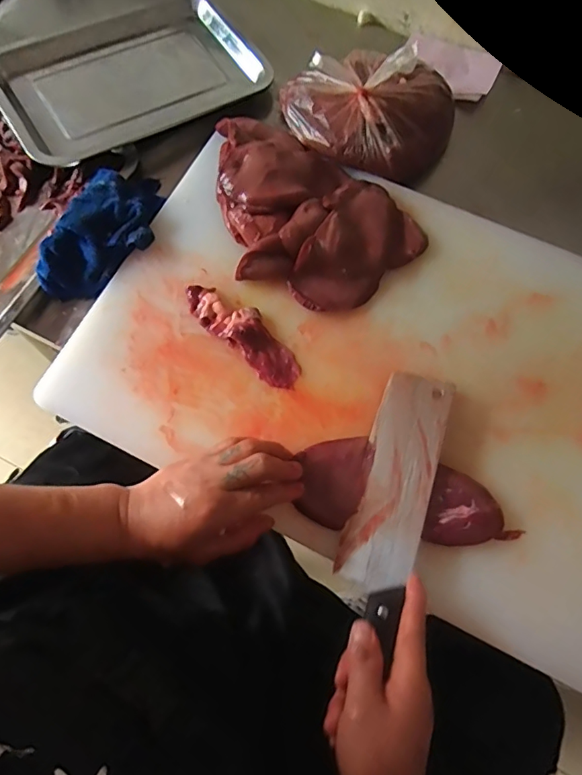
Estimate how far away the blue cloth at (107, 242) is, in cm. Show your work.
Opposite edges: (153, 179), (49, 295)
True span: about 16.4 cm
Apparent span = sqrt((153 - 49)^2 + (295 - 179)^2) = 156 px
Focal length: about 490 px
Depth = focal length * true span / apparent span = 490 * 16.4 / 156 = 51.5 cm
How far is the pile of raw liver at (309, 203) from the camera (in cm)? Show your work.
Opposite edges: (216, 126), (426, 249)
True span: about 25.9 cm
Apparent span = sqrt((426 - 216)^2 + (249 - 126)^2) = 243 px
Depth = focal length * true span / apparent span = 490 * 25.9 / 243 = 52.2 cm
